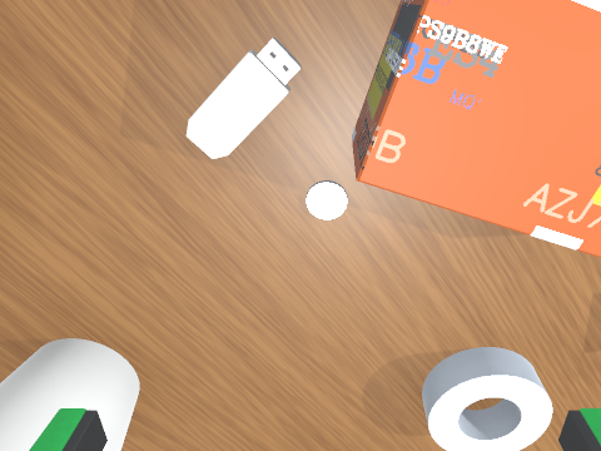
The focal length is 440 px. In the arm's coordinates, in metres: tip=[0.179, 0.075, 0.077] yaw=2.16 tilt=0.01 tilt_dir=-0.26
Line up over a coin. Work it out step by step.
Coin: at (327, 199)
Where the gripper would land: (334, 209)
Error right in the image ≈ -0.003 m
Error up in the image ≈ 0.004 m
Image right, in the arm's axes = (cos(yaw), sin(yaw)) = (cos(2.16), sin(2.16)) = (-0.556, 0.831)
Image up, in the arm's axes = (-sin(yaw), cos(yaw)) = (-0.831, -0.556)
Move = error right × image right + error up × image up = -0.003 × (-0.556, 0.831) + 0.004 × (-0.831, -0.556) = (-0.002, -0.005) m
Goal = tip + move = (0.179, 0.075) + (-0.002, -0.005) = (0.177, 0.070) m
Length of the move = √((-0.002)² + (-0.005)²) = 0.005 m
Lined up to begin with (within 0.02 m)? 0.005 < 0.02, so yes
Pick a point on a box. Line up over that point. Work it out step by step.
Box: at (565, 124)
Where the gripper would land: (334, 209)
Error right in the image ≈ 0.065 m
Error up in the image ≈ 0.049 m
Image right, in the arm's axes = (cos(yaw), sin(yaw)) = (cos(2.16), sin(2.16)) = (-0.556, 0.831)
Image up, in the arm's axes = (-sin(yaw), cos(yaw)) = (-0.831, -0.556)
Move = error right × image right + error up × image up = 0.065 × (-0.556, 0.831) + 0.049 × (-0.831, -0.556) = (-0.077, 0.027) m
Goal = tip + move = (0.179, 0.075) + (-0.077, 0.027) = (0.102, 0.102) m
Length of the move = √((-0.077)² + 0.027²) = 0.082 m
Lined up to begin with (within 0.02 m)? 0.082 ≥ 0.02, so no
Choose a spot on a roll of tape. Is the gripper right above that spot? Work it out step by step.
Roll of tape: at (477, 382)
Where the gripper would land: (334, 209)
Error right in the image ≈ 0.070 m
Error up in the image ≈ -0.085 m
Image right, in the arm's axes = (cos(yaw), sin(yaw)) = (cos(2.16), sin(2.16)) = (-0.556, 0.831)
Image up, in the arm's axes = (-sin(yaw), cos(yaw)) = (-0.831, -0.556)
Move = error right × image right + error up × image up = 0.070 × (-0.556, 0.831) + (-0.085) × (-0.831, -0.556) = (0.032, 0.105) m
Goal = tip + move = (0.179, 0.075) + (0.032, 0.105) = (0.211, 0.180) m
Length of the move = √(0.032² + 0.105²) = 0.110 m
Lined up (within 0.02 m)? 0.110 ≥ 0.02, so no
